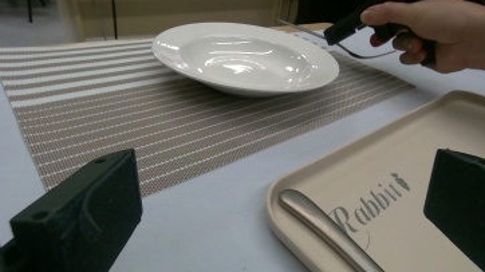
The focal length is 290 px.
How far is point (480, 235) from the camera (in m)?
0.078
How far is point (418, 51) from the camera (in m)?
0.359
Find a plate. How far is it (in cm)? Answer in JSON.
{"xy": [247, 56], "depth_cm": 39.5}
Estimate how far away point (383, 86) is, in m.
0.402
